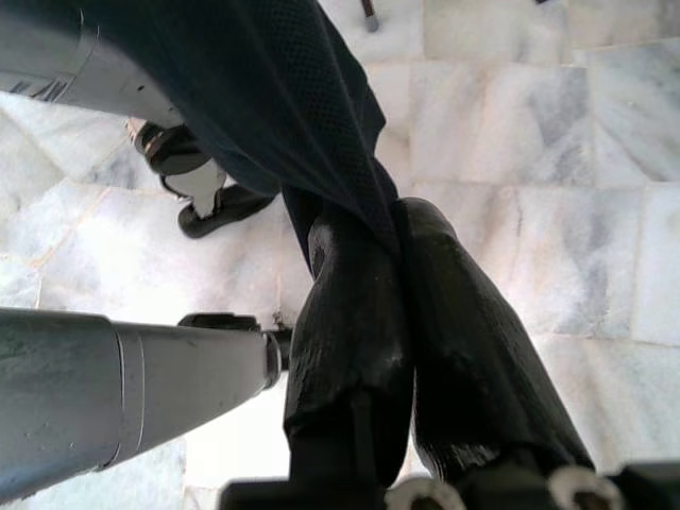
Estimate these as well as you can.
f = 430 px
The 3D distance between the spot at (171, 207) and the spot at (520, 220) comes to 64.5 cm.
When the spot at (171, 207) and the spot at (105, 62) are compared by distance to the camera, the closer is the spot at (105, 62).
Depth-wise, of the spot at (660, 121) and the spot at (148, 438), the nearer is the spot at (148, 438).
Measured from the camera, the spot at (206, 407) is 29.6 cm away.
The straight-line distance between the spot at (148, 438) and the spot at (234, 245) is 55.0 cm.
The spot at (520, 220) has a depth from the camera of 79.2 cm.
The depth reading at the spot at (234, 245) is 76.9 cm.
